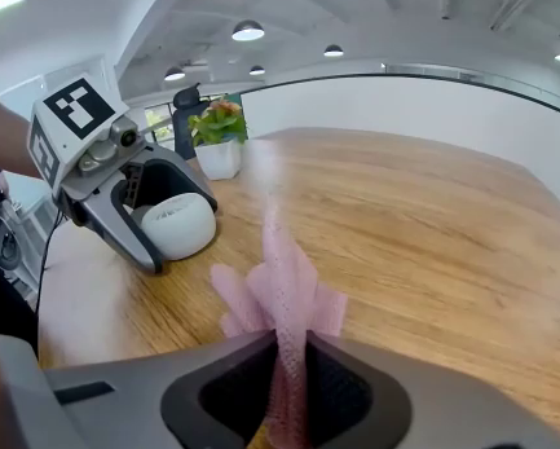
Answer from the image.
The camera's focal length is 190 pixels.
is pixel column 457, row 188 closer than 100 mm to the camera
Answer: No.
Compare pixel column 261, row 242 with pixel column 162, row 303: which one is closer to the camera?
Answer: pixel column 162, row 303
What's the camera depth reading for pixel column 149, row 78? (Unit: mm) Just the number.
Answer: 3542
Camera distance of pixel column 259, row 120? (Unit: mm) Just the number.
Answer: 1063
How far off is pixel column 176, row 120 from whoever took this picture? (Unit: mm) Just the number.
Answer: 1443
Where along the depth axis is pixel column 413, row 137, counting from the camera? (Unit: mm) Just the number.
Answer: 607
